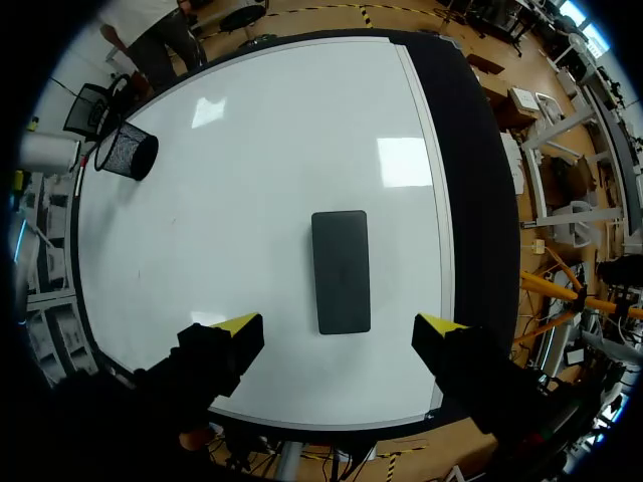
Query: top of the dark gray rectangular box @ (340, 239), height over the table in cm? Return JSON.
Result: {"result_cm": 4.0}
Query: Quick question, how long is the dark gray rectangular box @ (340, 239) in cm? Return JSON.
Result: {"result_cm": 10.6}
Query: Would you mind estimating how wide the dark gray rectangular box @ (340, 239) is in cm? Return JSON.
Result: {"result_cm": 4.5}
